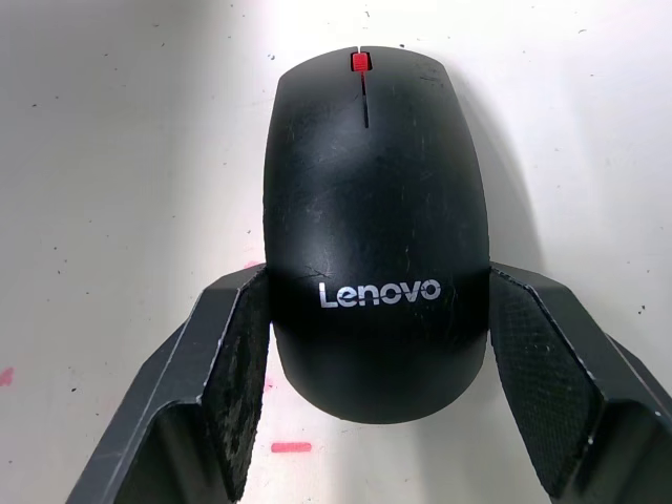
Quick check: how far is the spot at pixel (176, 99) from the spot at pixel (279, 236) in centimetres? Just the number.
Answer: 8.9
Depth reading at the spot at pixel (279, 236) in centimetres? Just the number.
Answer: 9.6
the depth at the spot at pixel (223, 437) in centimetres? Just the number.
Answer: 6.0
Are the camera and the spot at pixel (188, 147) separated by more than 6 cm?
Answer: yes
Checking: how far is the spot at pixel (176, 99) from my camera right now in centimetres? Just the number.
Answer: 15.1
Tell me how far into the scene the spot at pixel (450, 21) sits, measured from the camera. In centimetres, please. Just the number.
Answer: 15.2
